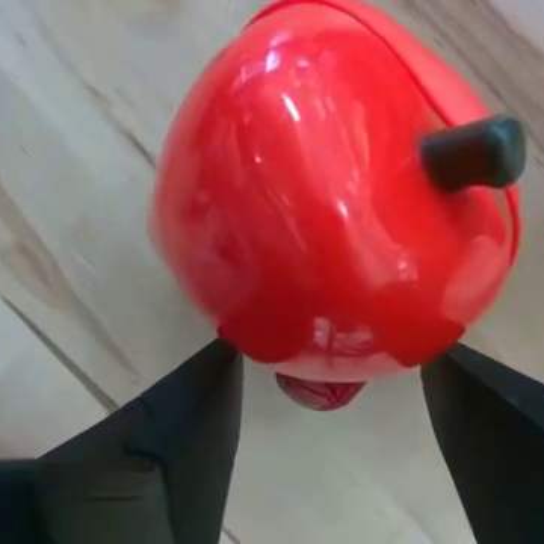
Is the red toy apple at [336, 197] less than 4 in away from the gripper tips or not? yes
